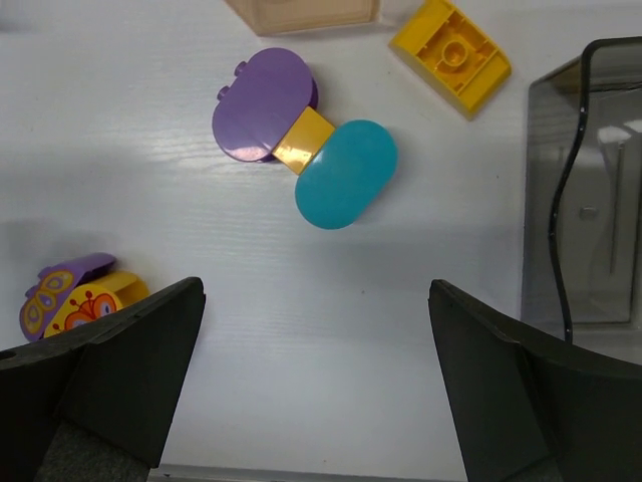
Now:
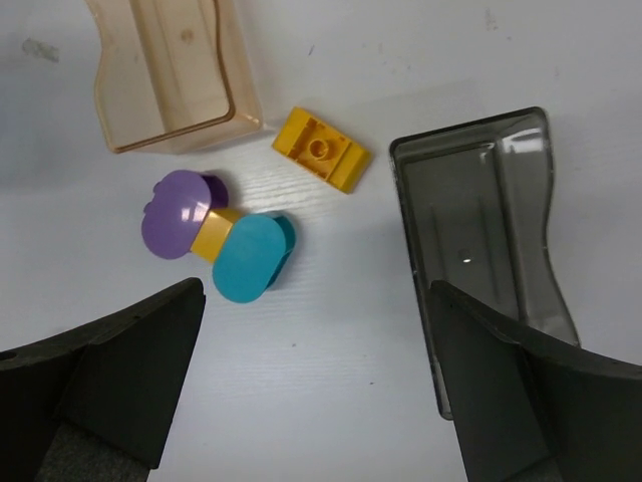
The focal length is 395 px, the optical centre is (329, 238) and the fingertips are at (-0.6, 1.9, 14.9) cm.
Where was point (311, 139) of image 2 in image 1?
[449, 40]
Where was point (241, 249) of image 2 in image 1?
[338, 163]
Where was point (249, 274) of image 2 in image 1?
[342, 195]
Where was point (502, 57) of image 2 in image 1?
out of view
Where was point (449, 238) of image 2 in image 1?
[574, 191]
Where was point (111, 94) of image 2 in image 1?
out of view
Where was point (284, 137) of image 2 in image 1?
[412, 32]
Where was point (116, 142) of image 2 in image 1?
out of view
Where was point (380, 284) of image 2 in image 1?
[483, 235]
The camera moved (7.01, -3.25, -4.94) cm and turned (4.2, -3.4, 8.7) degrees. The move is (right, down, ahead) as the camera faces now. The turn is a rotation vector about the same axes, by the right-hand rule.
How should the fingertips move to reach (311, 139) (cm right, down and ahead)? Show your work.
Match in image 1: (449, 40)
Lens distortion: small
Corrected for the turn = (449, 40) rotated by (-4.2, 3.4, -8.7) degrees = (441, 55)
Shift in x = 441 - 311 = 130 px
Pixels from centre = 441 - 329 = 112 px
Depth = (focal length · move right - pixels from centre · move ahead) / shift = (395 · 7.01 - 112 · (-4.94)) / 130 = (2768.95 - (-553.28)) / 130 = 3322.23 / 130 = 25.6 cm
Right of the camera = (x - centre x) · depth / focal length = (311 - 329) · 25.6 / 395 = -1.2 cm
Down from the camera = (y - centre y) · depth / focal length = (139 - 238) · 25.6 / 395 = -6.4 cm
Offset = (right, down, depth) - fingertips = (-1.2, -6.4, 25.6) - (-0.6, 1.9, 14.9) = (-0.6, -8.3, 10.7) cm
Would closing now pinch that exact spot? no
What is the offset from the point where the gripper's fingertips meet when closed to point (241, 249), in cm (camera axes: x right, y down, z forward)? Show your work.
Match in image 1: (338, 163)
Lens distortion: small
Corrected for the turn = (338, 163) rotated by (-4.2, 3.4, -8.7) degrees = (352, 190)
Shift in x = 352 - 241 = 111 px
Pixels from centre = 352 - 329 = 23 px
Depth = (focal length · move right - pixels from centre · move ahead) / shift = (395 · 7.01 - 23 · (-4.94)) / 111 = (2768.95 - (-113.62)) / 111 = 2882.57 / 111 = 26.0 cm
Right of the camera = (x - centre x) · depth / focal length = (241 - 329) · 26.0 / 395 = -5.8 cm
Down from the camera = (y - centre y) · depth / focal length = (249 - 238) · 26.0 / 395 = 0.7 cm
Offset = (right, down, depth) - fingertips = (-5.8, 0.7, 26.0) - (-0.6, 1.9, 14.9) = (-5.2, -1.2, 11.1) cm
Would closing now pinch that exact spot? no
